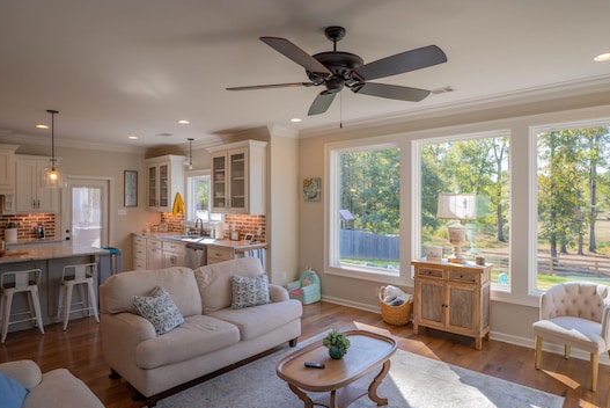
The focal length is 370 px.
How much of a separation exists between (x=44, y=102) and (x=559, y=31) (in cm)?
502

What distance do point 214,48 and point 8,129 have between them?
5.09 metres

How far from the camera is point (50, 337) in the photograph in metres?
4.39

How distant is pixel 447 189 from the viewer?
15.1ft

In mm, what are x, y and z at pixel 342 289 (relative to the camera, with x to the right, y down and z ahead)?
(559, 1264, 5550)

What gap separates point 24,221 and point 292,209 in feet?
15.1

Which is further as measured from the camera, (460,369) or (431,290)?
(431,290)

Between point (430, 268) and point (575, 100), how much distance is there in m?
2.26

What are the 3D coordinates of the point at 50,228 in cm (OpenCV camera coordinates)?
(-448, 43, 681)

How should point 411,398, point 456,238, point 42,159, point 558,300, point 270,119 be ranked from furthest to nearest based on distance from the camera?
point 42,159 → point 270,119 → point 456,238 → point 558,300 → point 411,398

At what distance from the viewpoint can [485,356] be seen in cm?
367

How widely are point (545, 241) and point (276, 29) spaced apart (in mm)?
3480

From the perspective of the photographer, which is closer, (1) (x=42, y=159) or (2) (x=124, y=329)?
(2) (x=124, y=329)

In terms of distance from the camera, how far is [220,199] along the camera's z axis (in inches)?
247

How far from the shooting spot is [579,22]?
229cm

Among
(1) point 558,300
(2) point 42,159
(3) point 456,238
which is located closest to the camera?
(1) point 558,300

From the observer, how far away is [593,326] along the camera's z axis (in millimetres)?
3168

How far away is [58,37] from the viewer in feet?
8.55

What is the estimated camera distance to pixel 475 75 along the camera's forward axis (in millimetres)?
3302

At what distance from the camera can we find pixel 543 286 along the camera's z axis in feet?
12.7

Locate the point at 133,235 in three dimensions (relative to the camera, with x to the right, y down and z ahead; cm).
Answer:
(-347, 64, 777)

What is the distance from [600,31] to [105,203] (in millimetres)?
7839
